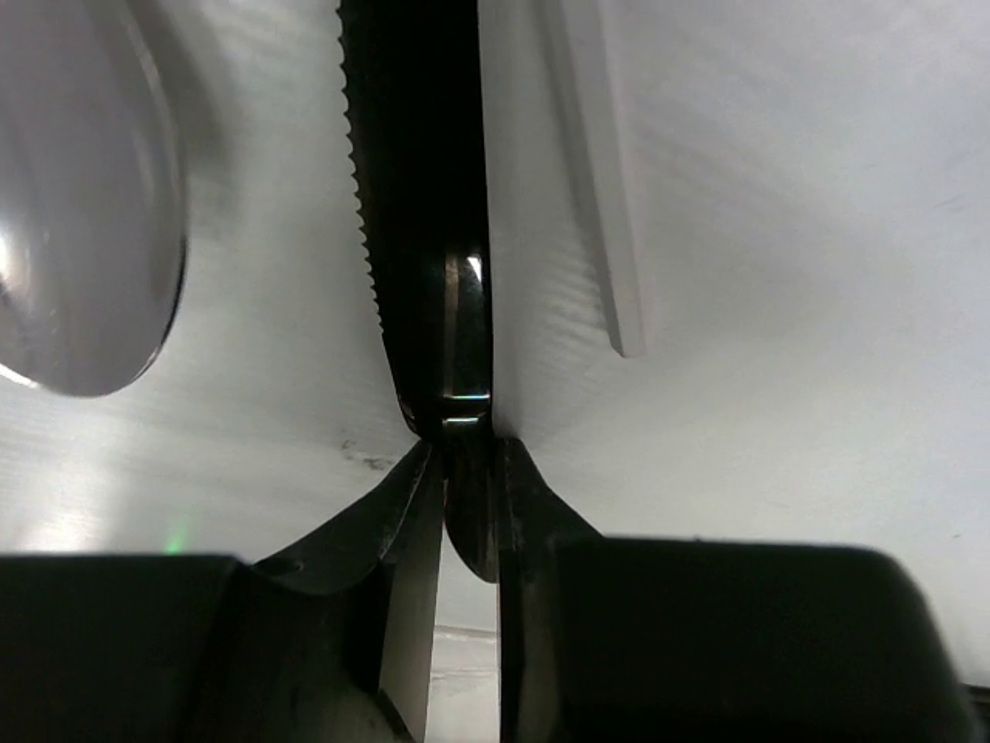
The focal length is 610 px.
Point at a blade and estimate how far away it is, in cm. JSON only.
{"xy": [410, 53], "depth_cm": 7.1}
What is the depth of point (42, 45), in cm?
6.1
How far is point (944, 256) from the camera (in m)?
0.101
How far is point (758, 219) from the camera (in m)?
0.094
